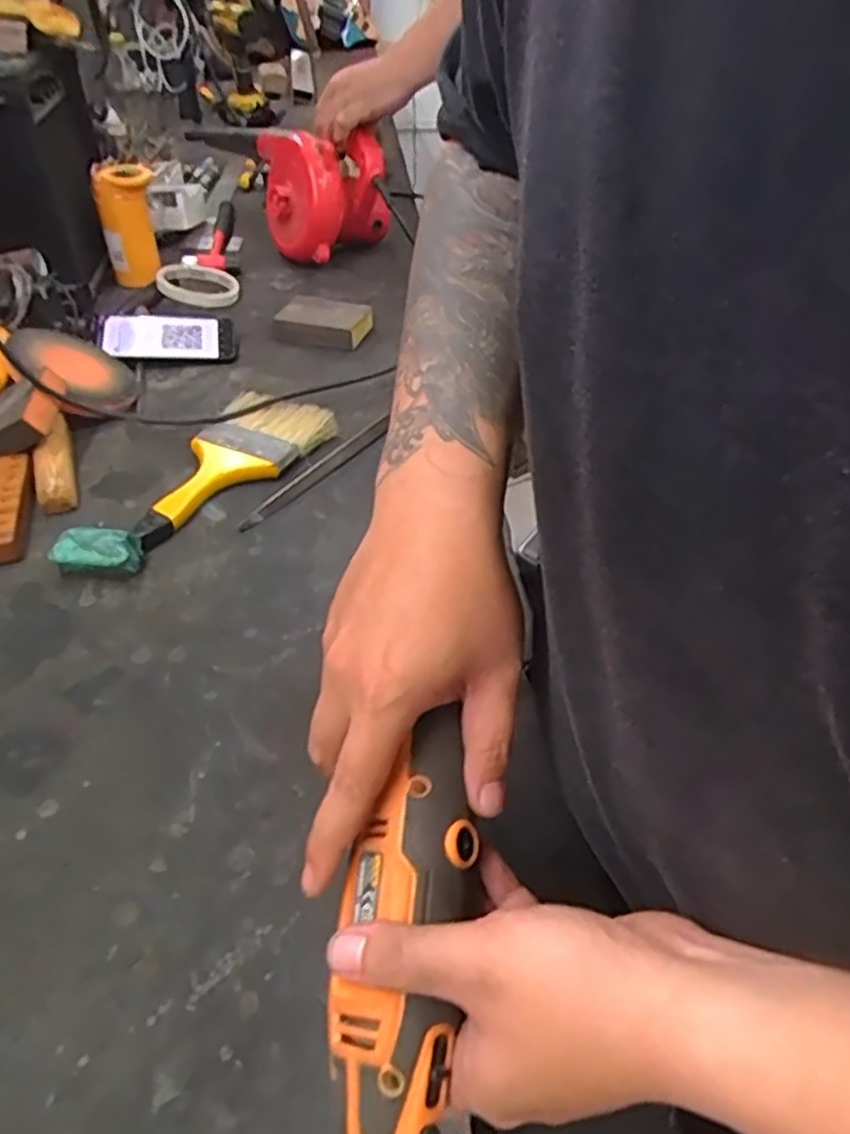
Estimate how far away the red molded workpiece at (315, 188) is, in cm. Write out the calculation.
Edges: (264, 210), (390, 210)
True span across the line of sight ~ 17.7 cm
Span in pixels = 390 - 264 = 126 px
Focal length ~ 710 px
Distance from the camera = focal length * true span / span in pixels = 710 * 17.7 / 126 = 99.7 cm
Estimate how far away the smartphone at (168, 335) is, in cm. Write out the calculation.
Edges: (100, 337), (235, 341)
True span across the line of sight ~ 15.6 cm
Span in pixels = sqrt((235 - 100)**2 + (341 - 337)**2) = 135 px
Distance from the camera = focal length * true span / span in pixels = 710 * 15.6 / 135 = 82.0 cm
